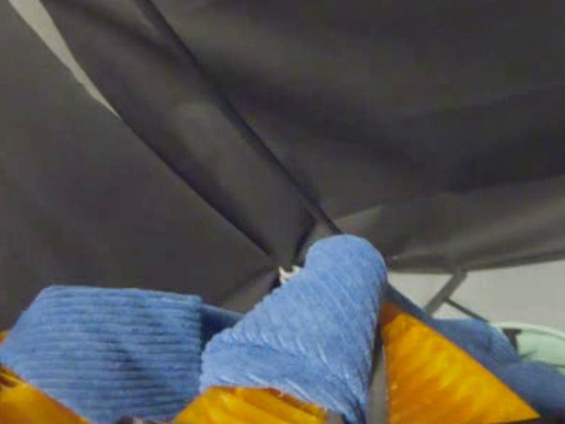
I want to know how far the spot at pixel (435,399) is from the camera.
93 mm
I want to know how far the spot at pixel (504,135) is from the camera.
695 mm
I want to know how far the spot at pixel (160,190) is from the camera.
849 mm
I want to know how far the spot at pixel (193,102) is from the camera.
733 mm
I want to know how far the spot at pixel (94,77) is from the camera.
791 mm
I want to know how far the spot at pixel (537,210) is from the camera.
775 mm
